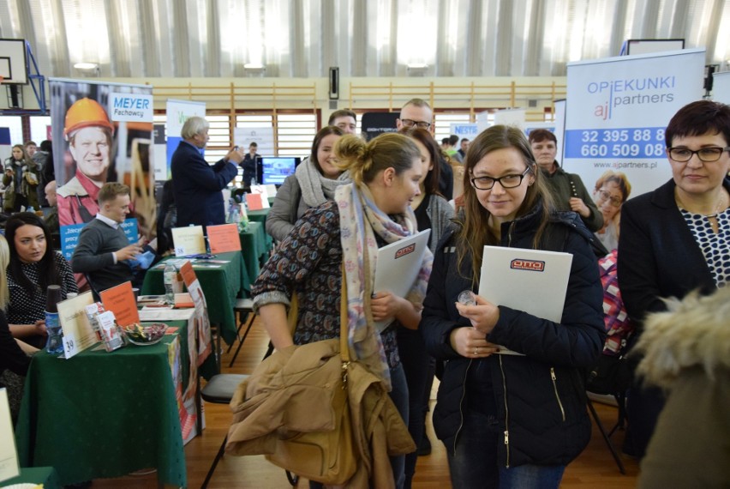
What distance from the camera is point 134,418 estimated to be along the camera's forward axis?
2.25 metres

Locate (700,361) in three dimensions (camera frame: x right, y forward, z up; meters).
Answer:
(0.36, 0.60, -0.12)

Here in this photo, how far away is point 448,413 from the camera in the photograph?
1.39 metres

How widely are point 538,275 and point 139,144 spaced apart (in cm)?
455

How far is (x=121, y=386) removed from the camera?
221 cm

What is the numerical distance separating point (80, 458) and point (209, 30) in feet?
41.8

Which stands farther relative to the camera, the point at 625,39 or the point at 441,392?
the point at 625,39

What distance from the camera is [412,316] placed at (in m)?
1.77

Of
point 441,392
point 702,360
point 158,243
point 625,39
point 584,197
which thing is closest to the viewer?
point 702,360

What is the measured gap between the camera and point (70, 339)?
214 centimetres

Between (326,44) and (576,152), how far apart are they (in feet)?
34.7

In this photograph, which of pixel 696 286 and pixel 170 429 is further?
pixel 170 429

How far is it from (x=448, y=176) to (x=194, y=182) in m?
2.56

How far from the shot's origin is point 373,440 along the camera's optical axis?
152cm

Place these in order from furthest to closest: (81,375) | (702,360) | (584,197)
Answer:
(584,197) → (81,375) → (702,360)

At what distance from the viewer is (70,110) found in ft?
15.3

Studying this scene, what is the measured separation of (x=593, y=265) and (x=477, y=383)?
15.5 inches

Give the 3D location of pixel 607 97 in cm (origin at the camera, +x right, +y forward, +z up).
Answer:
(162, 376, 98)

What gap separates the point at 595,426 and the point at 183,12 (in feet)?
42.6

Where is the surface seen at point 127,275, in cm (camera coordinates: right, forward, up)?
(-154, 366, -20)

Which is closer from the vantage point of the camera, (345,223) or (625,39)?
(345,223)

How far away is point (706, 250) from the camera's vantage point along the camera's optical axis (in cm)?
163

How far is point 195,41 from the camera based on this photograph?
13.3 m
